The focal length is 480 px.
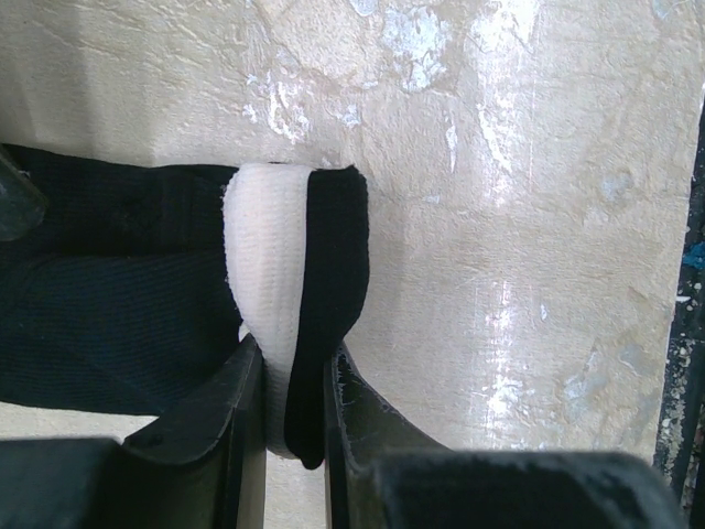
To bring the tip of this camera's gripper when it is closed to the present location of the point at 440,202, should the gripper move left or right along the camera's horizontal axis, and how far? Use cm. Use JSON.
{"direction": "right", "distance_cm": 4.4}

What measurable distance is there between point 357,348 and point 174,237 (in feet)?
0.230

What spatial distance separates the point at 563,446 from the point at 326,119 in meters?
0.139

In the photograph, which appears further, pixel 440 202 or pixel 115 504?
pixel 440 202

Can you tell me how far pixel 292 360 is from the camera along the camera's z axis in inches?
4.52

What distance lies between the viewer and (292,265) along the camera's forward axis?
117 millimetres

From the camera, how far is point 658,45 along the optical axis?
14.7 centimetres

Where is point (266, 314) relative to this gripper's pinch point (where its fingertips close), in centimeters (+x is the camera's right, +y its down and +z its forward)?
(-0.5, -1.3, -2.9)

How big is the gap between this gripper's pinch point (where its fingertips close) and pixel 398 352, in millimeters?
36

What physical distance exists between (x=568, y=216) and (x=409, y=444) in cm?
11.2

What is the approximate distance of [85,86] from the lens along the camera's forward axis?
0.144m

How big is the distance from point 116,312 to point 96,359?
0.71 inches

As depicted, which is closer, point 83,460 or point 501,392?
point 83,460

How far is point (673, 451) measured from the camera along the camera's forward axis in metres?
0.172

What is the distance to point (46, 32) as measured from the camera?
14.1 cm

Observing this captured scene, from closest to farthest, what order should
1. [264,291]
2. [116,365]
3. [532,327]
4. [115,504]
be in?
[115,504] → [264,291] → [116,365] → [532,327]

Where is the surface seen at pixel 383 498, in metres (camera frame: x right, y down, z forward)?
(0.002, 0.015, 0.031)

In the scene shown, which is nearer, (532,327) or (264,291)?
(264,291)

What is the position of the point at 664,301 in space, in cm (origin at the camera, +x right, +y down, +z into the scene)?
(10.2, 1.2, 16.2)

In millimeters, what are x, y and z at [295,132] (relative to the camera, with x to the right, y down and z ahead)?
(-18, -41, 149)

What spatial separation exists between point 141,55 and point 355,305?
0.102 m

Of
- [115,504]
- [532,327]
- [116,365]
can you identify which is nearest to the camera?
[115,504]

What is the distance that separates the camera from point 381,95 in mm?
147

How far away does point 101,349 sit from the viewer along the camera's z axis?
0.140m

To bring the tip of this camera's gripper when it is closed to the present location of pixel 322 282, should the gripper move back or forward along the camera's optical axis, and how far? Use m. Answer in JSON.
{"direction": "back", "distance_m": 0.028}

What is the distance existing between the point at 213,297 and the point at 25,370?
0.071 meters

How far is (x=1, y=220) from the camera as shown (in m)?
0.113
